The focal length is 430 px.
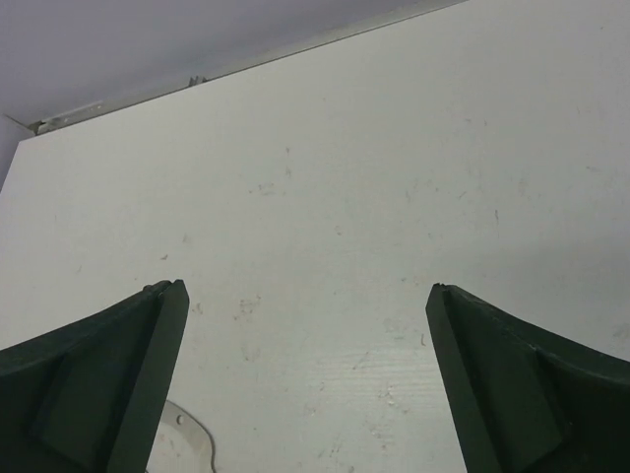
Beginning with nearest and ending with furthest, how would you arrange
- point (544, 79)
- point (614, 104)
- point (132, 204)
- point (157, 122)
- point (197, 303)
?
point (614, 104)
point (544, 79)
point (197, 303)
point (132, 204)
point (157, 122)

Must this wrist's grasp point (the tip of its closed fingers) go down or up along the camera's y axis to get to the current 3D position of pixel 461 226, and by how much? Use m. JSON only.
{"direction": "up", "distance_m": 0.028}

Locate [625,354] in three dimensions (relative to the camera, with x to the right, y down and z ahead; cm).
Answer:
(22.5, 8.5, 30.6)

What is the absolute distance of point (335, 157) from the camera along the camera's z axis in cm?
48.8

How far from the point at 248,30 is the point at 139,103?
0.831ft

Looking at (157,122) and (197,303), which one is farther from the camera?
(157,122)

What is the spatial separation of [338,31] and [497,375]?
57.2cm

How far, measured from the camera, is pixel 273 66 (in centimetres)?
59.7

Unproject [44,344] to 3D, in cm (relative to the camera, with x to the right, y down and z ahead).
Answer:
(-5.6, 2.2, 8.8)

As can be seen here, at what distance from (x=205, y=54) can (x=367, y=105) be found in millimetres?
306

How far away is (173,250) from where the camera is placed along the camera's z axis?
0.540 metres

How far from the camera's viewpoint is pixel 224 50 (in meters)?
0.641

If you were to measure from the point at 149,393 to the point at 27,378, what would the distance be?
0.176 feet

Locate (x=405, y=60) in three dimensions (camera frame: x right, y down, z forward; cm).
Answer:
(10.5, -20.6, 49.9)

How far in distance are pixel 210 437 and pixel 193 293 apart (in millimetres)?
158

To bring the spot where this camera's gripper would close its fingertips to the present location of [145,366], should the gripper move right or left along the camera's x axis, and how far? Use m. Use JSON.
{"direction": "left", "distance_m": 0.042}

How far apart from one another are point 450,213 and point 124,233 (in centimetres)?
43.8

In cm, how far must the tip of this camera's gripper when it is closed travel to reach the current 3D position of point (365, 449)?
26.4

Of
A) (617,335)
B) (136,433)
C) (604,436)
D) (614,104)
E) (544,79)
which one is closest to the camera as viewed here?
(604,436)

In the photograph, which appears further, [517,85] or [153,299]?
[517,85]

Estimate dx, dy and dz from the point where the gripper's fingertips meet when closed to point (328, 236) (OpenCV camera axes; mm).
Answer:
(17, -18, 302)

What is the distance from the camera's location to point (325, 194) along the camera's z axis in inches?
18.67

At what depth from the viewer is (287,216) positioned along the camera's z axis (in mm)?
484

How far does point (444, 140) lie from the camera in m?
0.436

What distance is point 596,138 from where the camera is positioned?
0.373 meters

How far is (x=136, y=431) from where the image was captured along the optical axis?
0.109 metres

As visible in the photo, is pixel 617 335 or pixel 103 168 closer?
pixel 617 335
